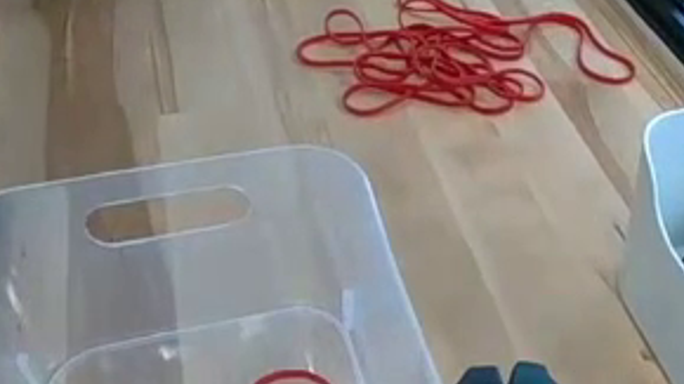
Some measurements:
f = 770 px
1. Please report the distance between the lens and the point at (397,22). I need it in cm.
50.4 cm.
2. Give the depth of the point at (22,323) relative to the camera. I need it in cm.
30.0 cm.
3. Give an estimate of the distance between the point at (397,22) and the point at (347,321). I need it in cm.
24.6 cm.
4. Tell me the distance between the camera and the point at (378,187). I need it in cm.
38.9 cm.
